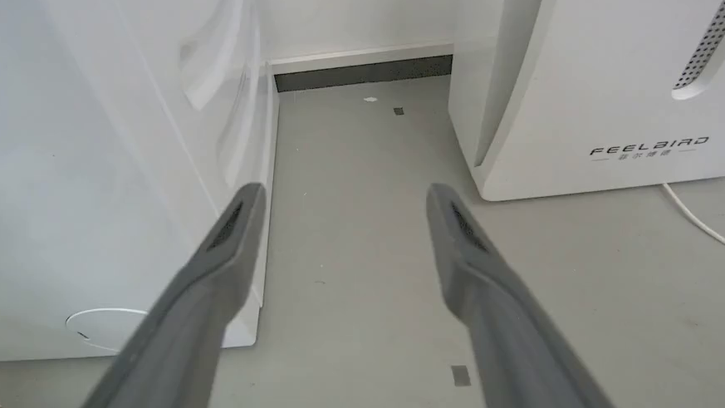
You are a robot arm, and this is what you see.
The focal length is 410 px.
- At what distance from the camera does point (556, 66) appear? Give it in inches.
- 15.7 in
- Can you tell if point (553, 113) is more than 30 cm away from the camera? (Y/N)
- Y
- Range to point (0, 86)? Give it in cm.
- 18.1 cm
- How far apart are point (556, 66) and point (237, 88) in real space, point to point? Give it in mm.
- 346 mm
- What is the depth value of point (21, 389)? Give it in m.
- 0.449 m
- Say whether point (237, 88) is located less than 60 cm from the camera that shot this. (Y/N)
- Y
